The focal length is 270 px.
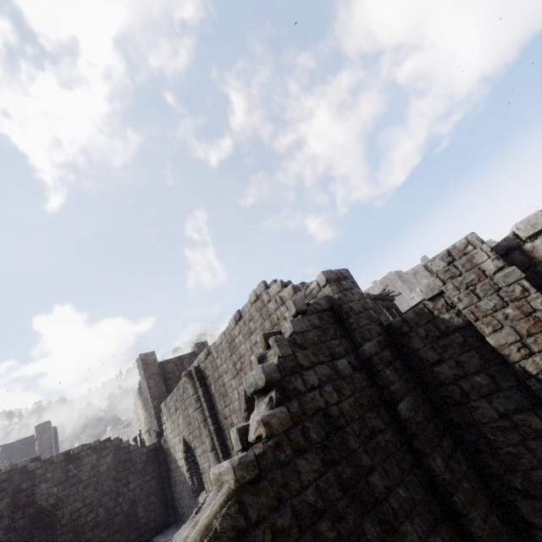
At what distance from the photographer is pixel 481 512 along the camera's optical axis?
5.35 m

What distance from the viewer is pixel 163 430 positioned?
19031 millimetres

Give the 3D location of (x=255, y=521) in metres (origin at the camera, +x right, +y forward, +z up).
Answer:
(-0.21, 3.68, -3.40)

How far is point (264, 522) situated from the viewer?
3719 millimetres

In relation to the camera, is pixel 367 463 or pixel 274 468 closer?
pixel 274 468

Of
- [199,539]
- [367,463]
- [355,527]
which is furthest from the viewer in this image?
[367,463]

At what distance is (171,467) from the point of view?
18.1 m

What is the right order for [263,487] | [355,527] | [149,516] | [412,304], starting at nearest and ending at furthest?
[263,487], [355,527], [149,516], [412,304]

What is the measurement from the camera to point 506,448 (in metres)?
5.79

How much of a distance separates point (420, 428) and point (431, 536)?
5.65ft

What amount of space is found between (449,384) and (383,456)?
2.56m

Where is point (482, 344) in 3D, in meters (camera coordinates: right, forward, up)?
(4.83, 6.20, -1.67)

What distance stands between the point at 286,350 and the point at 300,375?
57cm

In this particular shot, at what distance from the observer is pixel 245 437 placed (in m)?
4.75

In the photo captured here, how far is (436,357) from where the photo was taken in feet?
22.0

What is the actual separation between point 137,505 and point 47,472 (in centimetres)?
579

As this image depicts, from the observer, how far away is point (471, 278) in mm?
6117

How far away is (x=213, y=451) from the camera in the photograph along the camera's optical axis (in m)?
12.5

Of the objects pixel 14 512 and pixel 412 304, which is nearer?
pixel 14 512

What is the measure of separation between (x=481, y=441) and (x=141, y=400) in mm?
25151

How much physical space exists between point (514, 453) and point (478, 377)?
1545mm

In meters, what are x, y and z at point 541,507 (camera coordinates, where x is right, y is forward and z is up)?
(5.38, 5.39, -4.70)

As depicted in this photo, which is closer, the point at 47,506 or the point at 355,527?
the point at 355,527
